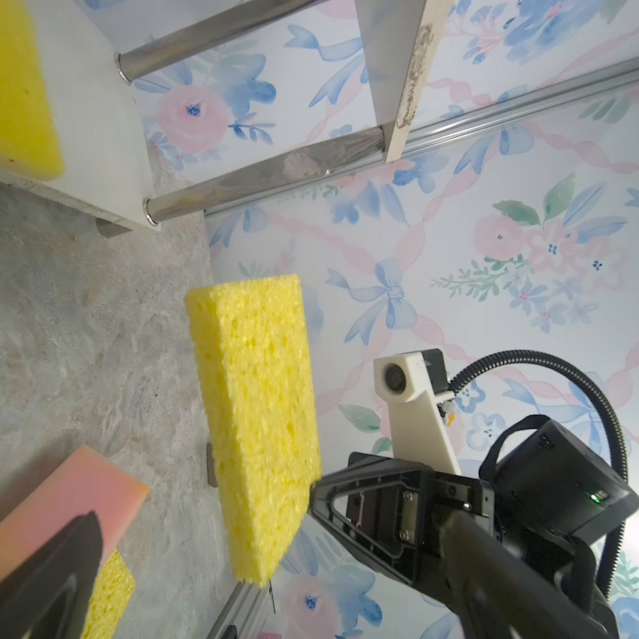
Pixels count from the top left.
Turning the picture a quarter turn clockwise, is the tan-yellow sponge at (249, 331) then above or below the pink sponge at (85, 486)?

below

If this photo were printed and then turned round through a full circle, which side would the pink sponge at (85, 486) be on, left or right?

left

